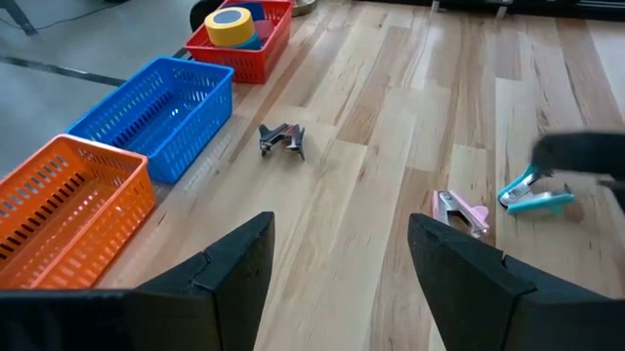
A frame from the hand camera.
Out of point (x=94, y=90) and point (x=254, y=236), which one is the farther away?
Point (x=94, y=90).
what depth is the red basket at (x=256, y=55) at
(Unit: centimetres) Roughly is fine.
Around 40 centimetres.
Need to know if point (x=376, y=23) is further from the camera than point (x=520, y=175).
Yes.
